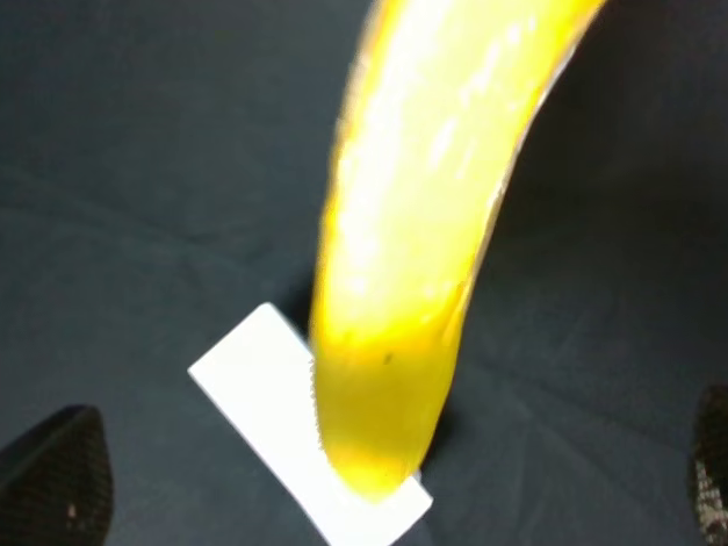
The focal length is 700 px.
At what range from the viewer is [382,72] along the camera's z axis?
0.117 m

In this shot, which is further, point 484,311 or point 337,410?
point 484,311

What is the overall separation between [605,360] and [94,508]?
0.965 ft

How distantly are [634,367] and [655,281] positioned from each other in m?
0.046

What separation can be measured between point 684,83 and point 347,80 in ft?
0.587

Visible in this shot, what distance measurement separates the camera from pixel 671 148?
37.2 cm

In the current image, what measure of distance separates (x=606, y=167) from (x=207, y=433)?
0.799 ft

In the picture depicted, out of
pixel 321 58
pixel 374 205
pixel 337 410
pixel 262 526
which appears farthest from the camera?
pixel 321 58

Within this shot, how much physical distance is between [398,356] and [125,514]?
25.5 centimetres

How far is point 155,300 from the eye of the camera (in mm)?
350

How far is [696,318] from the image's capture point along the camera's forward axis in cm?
36.2

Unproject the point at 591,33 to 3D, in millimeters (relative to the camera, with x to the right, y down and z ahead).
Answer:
(121, -127, 377)

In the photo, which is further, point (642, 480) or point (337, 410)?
point (642, 480)

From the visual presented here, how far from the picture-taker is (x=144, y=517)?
0.338 m

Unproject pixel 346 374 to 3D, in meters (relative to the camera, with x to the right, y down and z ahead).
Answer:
(-0.003, 0.020, 0.140)

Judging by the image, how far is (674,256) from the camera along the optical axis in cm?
36.5

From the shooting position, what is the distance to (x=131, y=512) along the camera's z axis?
1.110 feet

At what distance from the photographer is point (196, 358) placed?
348mm

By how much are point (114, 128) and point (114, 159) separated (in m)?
0.016

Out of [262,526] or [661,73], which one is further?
[661,73]

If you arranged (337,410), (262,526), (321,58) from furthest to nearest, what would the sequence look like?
(321,58) → (262,526) → (337,410)

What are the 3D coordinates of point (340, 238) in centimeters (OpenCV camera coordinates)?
(-0.4, -0.6, 12.8)

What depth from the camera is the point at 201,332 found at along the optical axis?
349 millimetres
